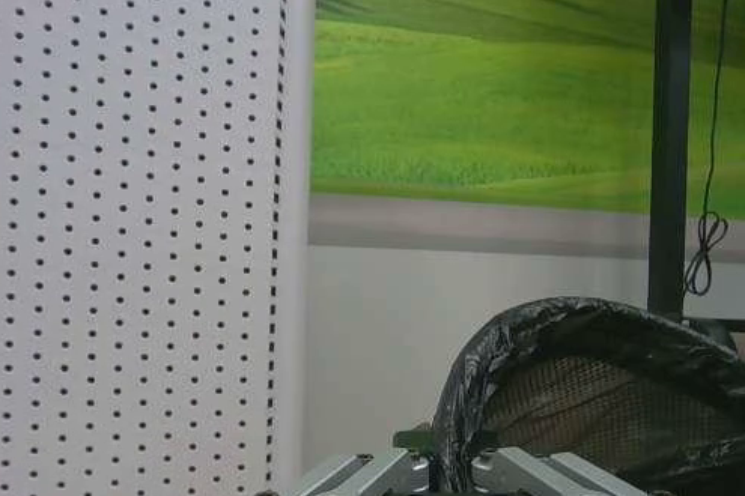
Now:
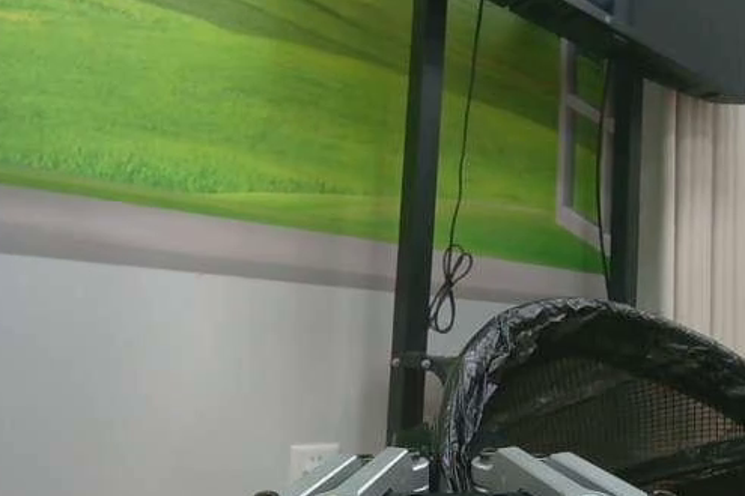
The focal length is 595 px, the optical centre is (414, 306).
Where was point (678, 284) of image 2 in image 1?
out of view
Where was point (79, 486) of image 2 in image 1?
[396, 424]
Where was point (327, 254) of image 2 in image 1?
[580, 229]
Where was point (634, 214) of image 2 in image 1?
out of view
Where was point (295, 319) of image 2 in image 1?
[555, 288]
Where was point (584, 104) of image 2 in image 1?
out of view
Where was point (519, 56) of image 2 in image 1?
out of view
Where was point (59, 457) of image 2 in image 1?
[382, 401]
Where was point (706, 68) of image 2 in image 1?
out of view
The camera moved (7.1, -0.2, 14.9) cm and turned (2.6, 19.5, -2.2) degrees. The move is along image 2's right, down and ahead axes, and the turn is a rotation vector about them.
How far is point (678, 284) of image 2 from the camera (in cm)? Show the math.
Match in image 1: out of view, so can't triangulate
Estimated depth ≈ 123.5 cm
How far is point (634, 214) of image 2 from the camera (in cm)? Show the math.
Match in image 1: out of view, so can't triangulate
Estimated depth ≈ 119.3 cm
